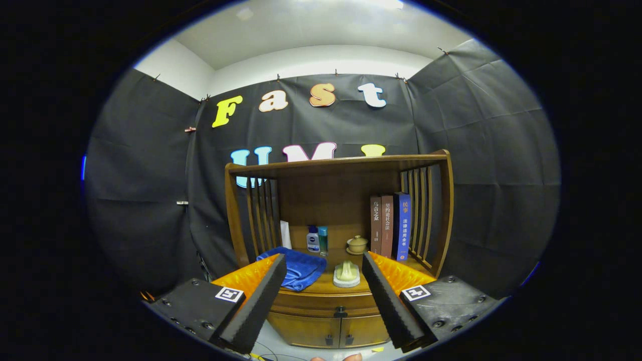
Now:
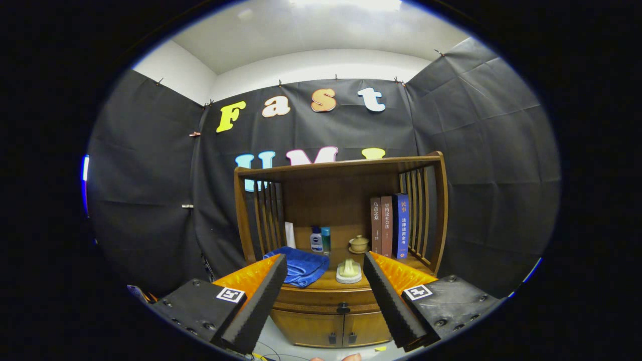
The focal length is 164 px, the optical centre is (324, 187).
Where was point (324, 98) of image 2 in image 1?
[323, 93]
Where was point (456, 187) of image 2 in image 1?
[458, 187]
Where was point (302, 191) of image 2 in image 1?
[299, 188]
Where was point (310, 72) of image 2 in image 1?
[309, 67]
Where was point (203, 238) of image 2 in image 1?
[199, 235]
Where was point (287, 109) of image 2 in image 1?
[284, 104]
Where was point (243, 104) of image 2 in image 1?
[239, 99]
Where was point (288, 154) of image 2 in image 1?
[284, 150]
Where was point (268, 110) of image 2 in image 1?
[265, 104]
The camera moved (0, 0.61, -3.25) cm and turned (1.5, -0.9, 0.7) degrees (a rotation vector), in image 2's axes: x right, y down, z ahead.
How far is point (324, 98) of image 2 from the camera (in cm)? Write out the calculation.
Same point in image 1: (323, 93)
Lens distortion: too large to triangulate
Depth by eye: about 110.9 cm
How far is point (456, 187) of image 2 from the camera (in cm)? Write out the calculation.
Same point in image 1: (458, 187)
Lens distortion: too large to triangulate
Depth by eye: about 72.8 cm
